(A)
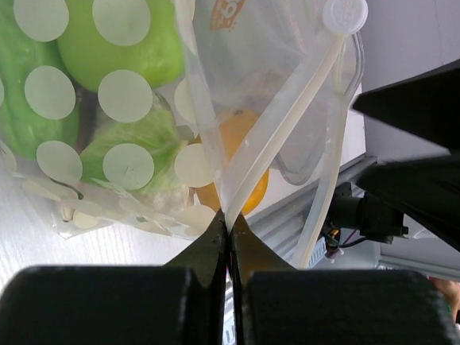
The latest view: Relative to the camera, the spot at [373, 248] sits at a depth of 822 mm.
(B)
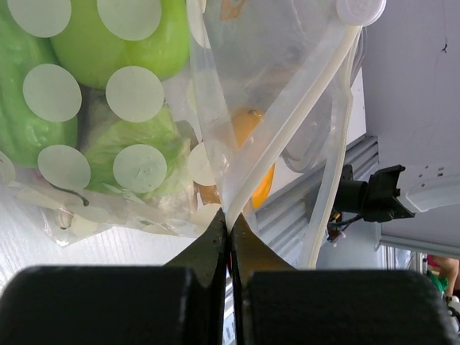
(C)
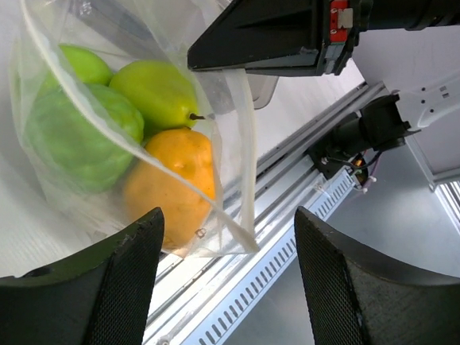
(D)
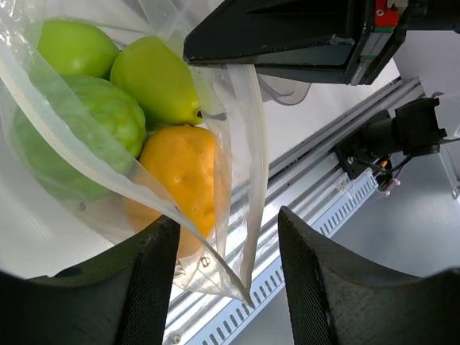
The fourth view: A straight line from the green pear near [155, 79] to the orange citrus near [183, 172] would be 63 mm long.
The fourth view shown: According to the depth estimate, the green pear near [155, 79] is 194 mm from the camera.
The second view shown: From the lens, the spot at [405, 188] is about 491 mm away.
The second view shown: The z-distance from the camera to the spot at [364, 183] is 555 mm.
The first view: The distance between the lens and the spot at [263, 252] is 92 mm.
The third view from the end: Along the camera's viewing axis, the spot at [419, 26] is 685 mm out.
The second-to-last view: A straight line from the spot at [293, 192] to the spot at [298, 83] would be 230 mm long.
